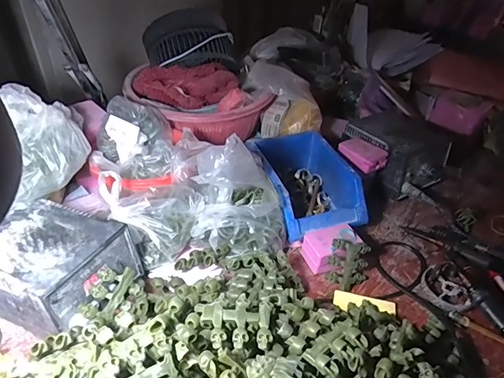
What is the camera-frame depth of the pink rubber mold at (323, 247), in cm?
53.5
